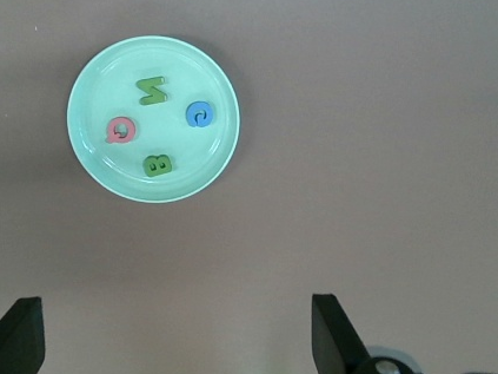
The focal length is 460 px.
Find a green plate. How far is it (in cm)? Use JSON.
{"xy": [153, 106], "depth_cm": 54.1}
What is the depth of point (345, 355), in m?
0.113
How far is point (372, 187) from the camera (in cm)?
58.2
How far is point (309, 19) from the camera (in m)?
0.521
